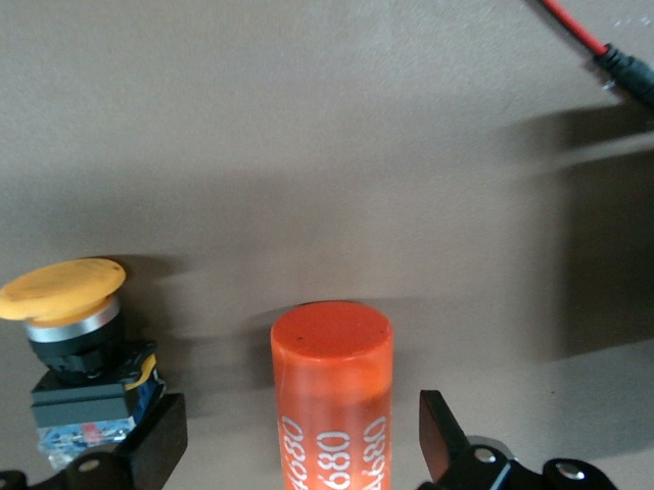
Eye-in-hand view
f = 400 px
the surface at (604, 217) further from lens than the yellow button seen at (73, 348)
yes
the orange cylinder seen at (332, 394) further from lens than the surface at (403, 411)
no
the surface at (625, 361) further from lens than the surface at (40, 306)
yes
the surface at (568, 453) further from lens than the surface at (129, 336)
yes
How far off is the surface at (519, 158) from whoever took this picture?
around 16 cm
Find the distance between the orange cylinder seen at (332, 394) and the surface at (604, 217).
around 14 cm
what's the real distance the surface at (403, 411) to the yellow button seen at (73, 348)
around 14 cm
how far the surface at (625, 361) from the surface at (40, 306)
around 26 cm
